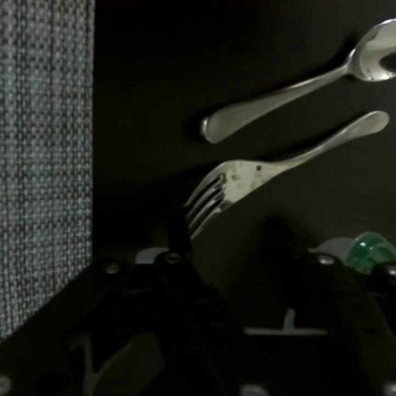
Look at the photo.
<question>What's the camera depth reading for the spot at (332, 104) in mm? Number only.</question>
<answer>240</answer>
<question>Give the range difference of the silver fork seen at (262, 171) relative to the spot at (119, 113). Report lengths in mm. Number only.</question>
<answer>59</answer>
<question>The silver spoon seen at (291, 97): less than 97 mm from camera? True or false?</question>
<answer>false</answer>
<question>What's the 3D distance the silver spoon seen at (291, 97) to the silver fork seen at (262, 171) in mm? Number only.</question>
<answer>41</answer>
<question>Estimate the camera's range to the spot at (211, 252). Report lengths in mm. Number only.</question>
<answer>200</answer>
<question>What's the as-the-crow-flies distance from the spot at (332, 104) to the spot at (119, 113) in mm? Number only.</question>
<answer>138</answer>
